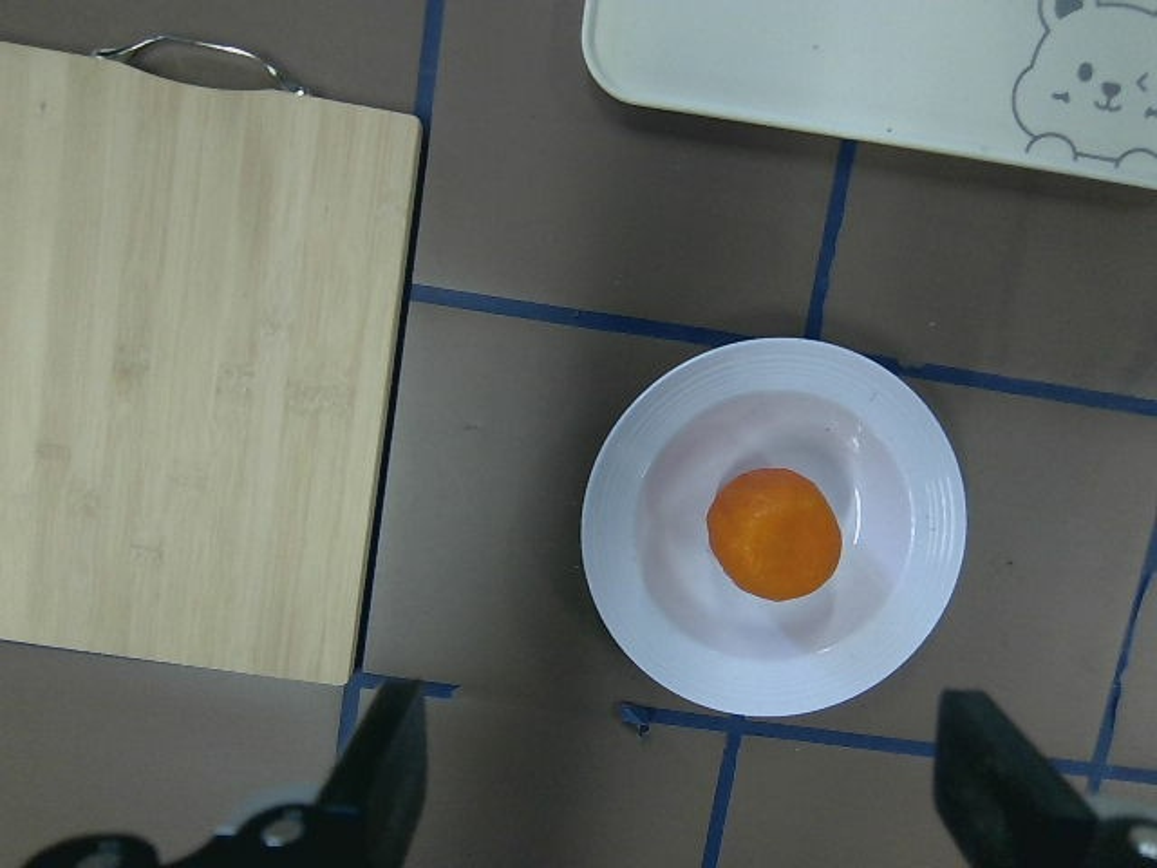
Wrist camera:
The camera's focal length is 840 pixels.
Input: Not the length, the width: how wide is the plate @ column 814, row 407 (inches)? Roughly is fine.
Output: 9 inches
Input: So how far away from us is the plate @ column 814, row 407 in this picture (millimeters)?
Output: 482 millimeters
